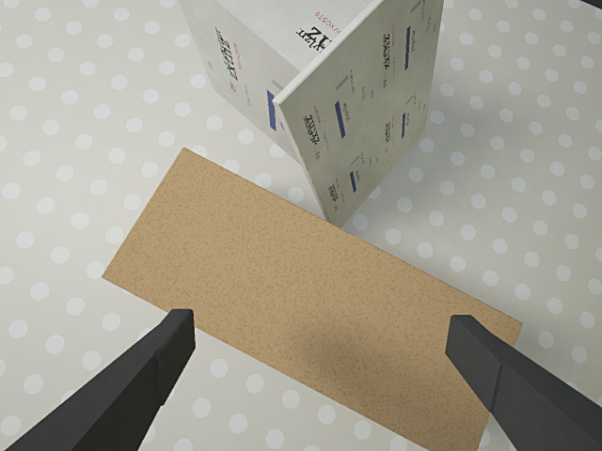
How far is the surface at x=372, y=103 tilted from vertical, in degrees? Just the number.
26
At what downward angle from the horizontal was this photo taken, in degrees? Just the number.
81
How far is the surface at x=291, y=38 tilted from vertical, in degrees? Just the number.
90
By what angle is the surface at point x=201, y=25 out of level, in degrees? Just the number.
90
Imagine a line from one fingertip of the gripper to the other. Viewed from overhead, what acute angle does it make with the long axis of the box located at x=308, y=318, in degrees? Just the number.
26
